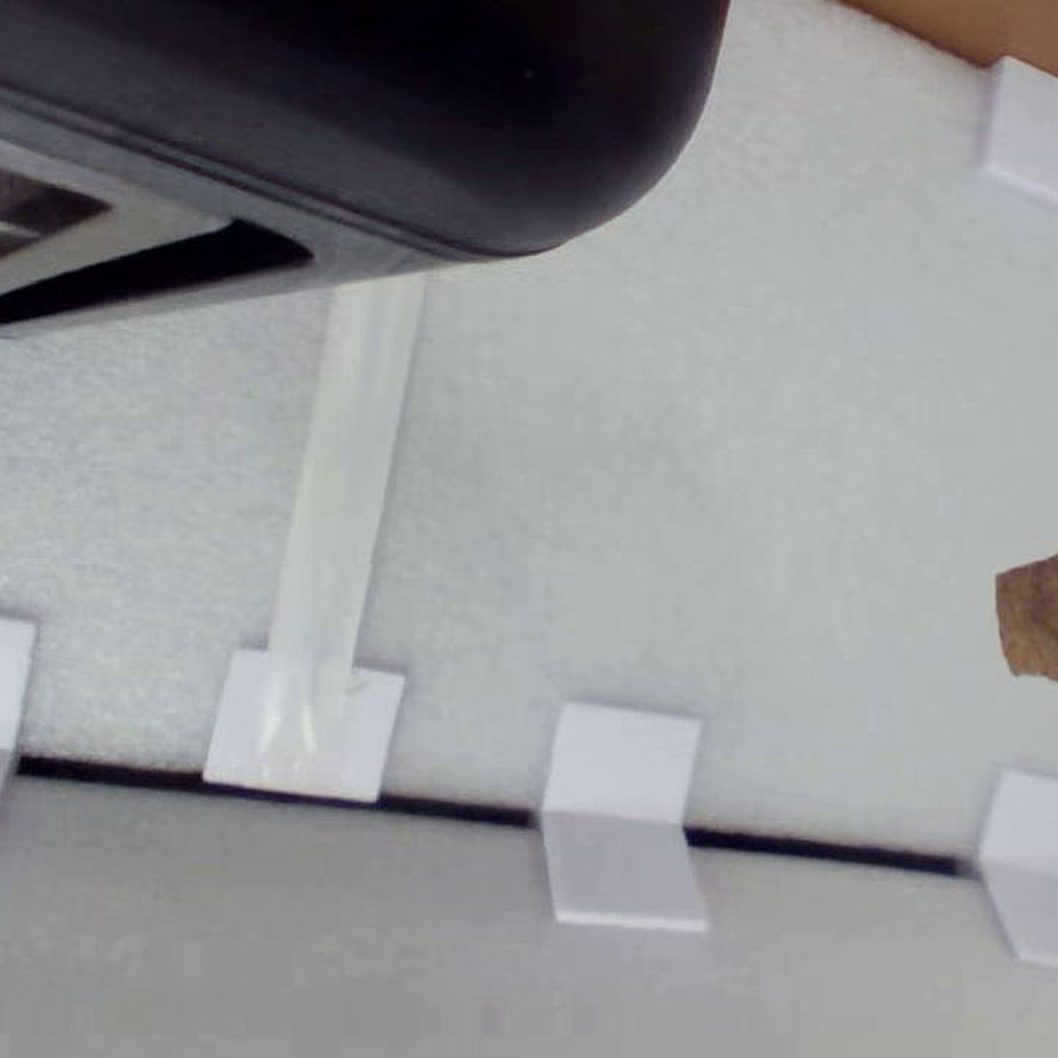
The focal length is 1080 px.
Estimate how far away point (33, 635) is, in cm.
46.3
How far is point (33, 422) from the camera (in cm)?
45.5
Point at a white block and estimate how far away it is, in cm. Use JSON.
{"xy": [1045, 127], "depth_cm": 60.0}
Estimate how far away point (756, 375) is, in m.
0.558
